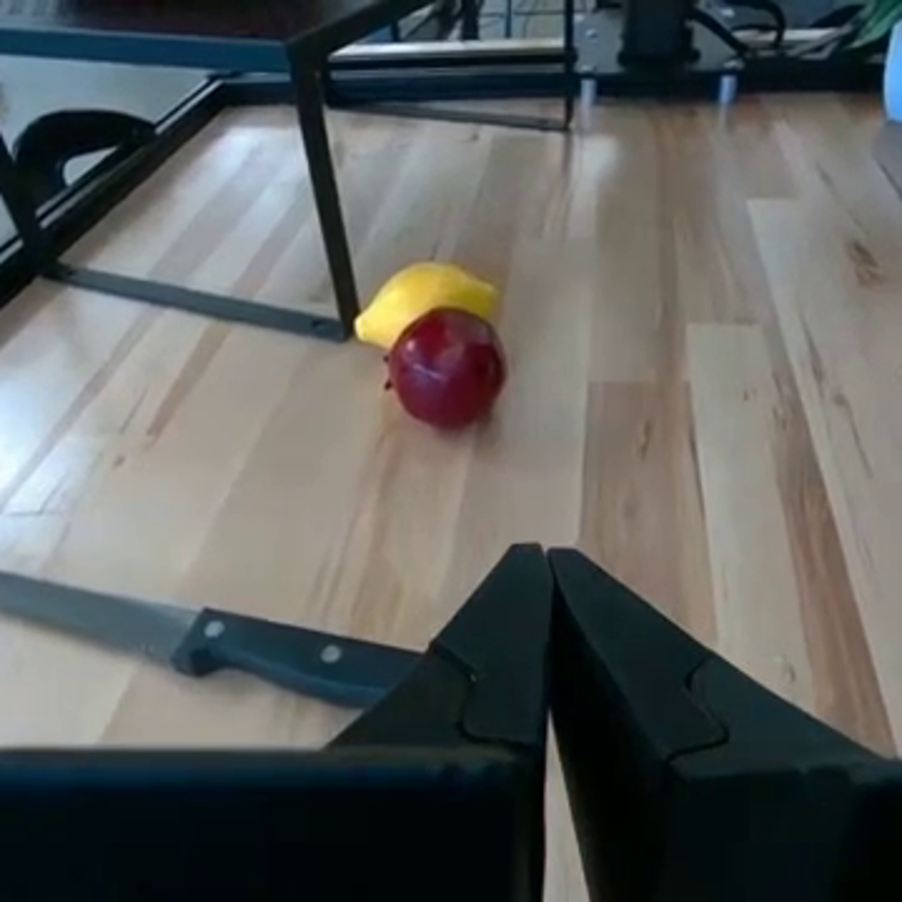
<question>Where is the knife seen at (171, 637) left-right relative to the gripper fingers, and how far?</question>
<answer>About 0.106m to the left, I think.</answer>
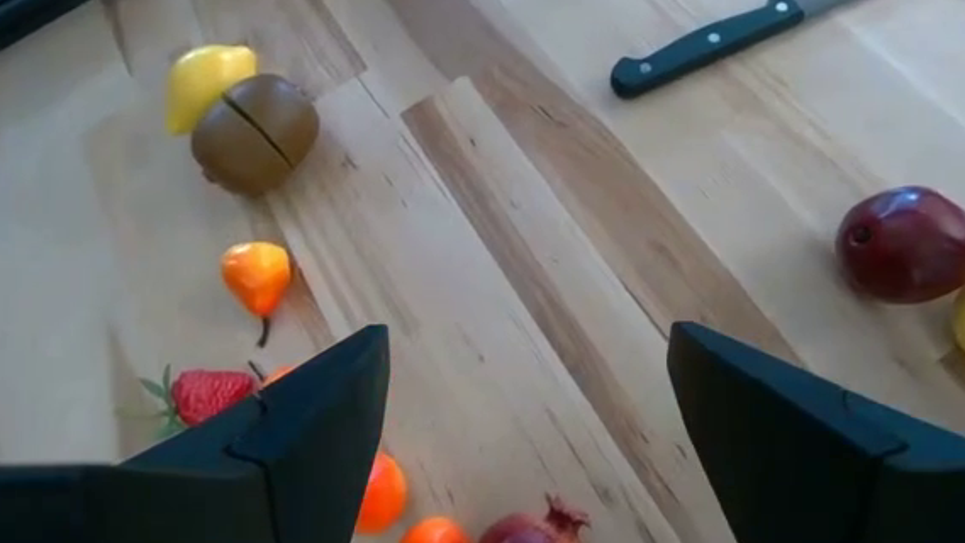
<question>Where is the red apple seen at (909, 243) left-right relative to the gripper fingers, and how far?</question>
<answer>About 0.154m to the right, I think.</answer>
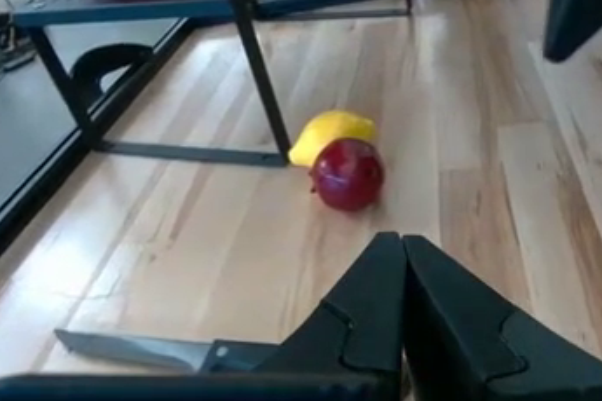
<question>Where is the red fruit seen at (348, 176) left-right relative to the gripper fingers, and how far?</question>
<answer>About 0.013m to the left, I think.</answer>
